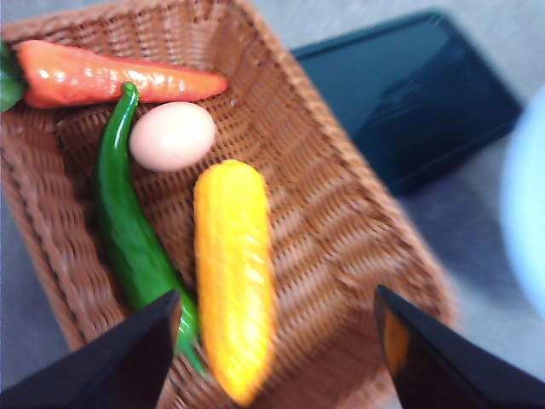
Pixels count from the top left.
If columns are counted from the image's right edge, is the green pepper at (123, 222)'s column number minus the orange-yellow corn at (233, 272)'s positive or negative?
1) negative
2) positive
2)
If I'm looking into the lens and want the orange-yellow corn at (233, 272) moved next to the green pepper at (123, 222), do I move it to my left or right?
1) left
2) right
2)
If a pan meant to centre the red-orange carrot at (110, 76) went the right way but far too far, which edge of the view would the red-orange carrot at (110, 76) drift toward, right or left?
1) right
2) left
1)
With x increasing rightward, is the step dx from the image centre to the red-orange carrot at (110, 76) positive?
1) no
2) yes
1)
